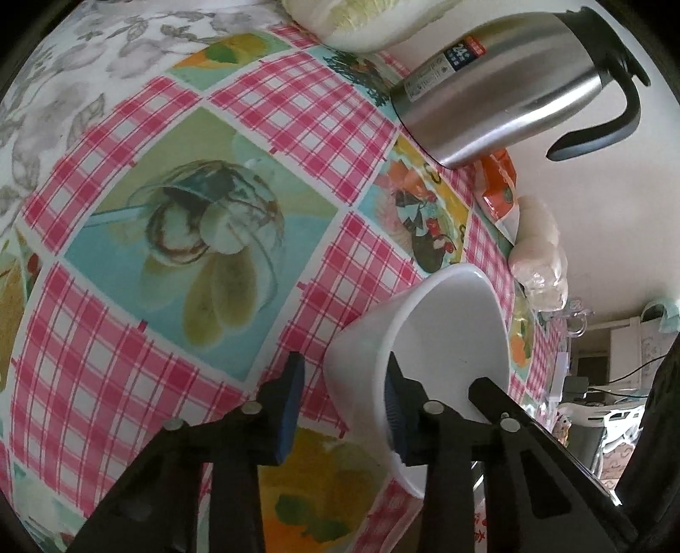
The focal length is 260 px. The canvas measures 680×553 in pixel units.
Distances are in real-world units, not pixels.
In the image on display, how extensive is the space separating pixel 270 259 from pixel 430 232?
13.9 cm

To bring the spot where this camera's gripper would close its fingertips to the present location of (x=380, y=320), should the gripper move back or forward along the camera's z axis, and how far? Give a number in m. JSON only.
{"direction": "back", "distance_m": 0.036}

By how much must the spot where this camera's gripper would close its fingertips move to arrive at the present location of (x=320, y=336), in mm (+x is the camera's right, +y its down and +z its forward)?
(-10, -11, 10)

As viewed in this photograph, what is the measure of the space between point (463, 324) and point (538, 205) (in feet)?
0.955

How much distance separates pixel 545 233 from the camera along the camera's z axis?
0.257 meters

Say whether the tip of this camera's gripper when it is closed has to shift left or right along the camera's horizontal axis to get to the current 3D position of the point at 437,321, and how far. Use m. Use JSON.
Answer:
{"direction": "right", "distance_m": 0.058}

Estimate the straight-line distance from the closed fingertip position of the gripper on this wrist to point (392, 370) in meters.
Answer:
0.045

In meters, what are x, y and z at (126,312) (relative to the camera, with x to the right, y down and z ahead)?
(-0.095, 0.009, 0.088)

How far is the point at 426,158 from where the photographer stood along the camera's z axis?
22.6cm

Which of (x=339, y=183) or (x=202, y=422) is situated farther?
(x=339, y=183)

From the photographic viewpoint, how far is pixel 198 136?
0.112 meters

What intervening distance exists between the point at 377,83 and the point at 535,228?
264mm

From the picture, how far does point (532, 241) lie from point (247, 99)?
1.111 ft

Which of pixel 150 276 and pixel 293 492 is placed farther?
pixel 293 492

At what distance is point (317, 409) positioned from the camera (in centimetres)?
13.4

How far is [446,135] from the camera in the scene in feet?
0.679

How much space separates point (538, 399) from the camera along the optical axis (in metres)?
0.351

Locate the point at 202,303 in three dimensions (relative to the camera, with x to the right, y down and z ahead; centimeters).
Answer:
(-6.3, 0.5, 11.0)

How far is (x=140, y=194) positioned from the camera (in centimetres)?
9.5

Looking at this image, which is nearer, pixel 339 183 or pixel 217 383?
pixel 217 383

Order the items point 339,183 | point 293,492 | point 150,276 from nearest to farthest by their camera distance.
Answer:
point 150,276 < point 293,492 < point 339,183

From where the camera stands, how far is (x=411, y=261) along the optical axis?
0.615ft

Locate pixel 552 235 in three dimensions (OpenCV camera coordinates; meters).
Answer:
(0.289, -0.077, 0.259)

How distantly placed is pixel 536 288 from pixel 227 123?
39.9 cm

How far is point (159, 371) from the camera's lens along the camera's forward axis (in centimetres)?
9.4

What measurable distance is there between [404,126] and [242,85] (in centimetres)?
16.3

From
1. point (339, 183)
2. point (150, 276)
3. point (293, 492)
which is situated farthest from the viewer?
point (339, 183)
